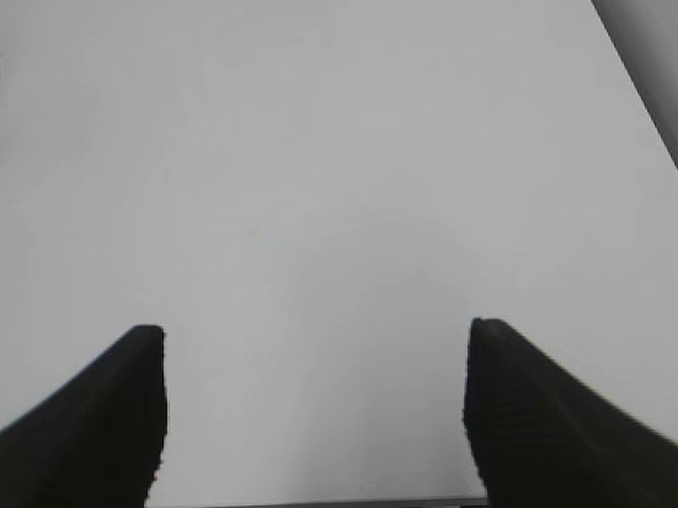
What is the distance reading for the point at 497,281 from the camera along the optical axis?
1.348 ft

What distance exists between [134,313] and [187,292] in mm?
37

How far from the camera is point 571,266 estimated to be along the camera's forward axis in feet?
1.368

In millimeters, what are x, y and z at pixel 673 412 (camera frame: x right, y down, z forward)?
(193, 92, 359)

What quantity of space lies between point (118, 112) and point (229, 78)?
101 mm

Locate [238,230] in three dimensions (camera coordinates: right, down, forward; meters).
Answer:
(-0.074, -0.017, 0.439)

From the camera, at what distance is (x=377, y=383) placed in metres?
0.371

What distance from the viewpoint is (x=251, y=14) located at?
591mm

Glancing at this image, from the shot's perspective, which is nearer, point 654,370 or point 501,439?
point 501,439

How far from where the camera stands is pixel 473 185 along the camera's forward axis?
0.460m

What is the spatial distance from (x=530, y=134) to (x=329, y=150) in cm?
16.2

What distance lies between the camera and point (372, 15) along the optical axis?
1.921 feet

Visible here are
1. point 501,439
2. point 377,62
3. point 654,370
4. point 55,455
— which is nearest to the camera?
point 55,455

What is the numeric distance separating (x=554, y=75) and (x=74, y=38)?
446mm

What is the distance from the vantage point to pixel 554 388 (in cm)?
9.2

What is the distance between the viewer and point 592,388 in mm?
368

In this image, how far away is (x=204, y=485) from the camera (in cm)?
33.9

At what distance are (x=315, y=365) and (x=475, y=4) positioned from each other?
408mm

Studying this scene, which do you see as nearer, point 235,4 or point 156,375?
point 156,375

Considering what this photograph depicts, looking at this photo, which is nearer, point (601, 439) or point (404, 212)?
point (601, 439)

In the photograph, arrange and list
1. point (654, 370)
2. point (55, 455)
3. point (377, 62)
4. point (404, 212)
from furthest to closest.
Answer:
1. point (377, 62)
2. point (404, 212)
3. point (654, 370)
4. point (55, 455)

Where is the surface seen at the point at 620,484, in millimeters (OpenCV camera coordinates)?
(31, 26, 69)

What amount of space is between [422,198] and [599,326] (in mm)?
149
